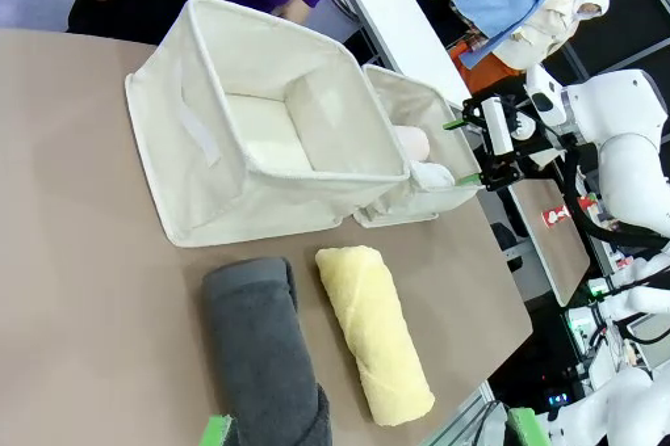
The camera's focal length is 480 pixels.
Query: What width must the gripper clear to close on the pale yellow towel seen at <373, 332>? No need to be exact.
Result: about 0.08 metres
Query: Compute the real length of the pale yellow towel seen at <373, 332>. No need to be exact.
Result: about 0.21 metres
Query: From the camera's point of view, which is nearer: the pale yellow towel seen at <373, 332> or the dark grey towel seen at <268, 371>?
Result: the dark grey towel
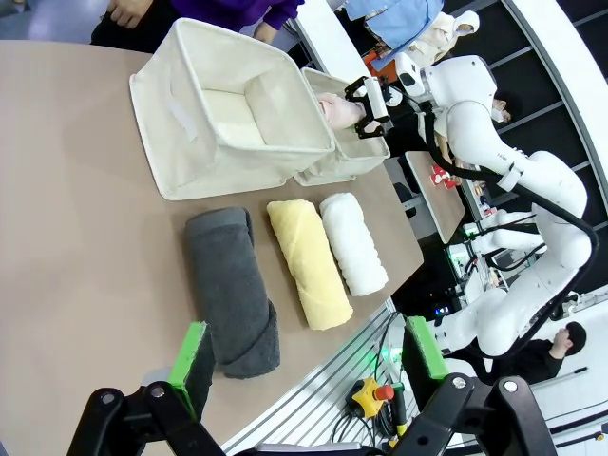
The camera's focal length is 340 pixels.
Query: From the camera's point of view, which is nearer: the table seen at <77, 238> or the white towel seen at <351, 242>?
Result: the table
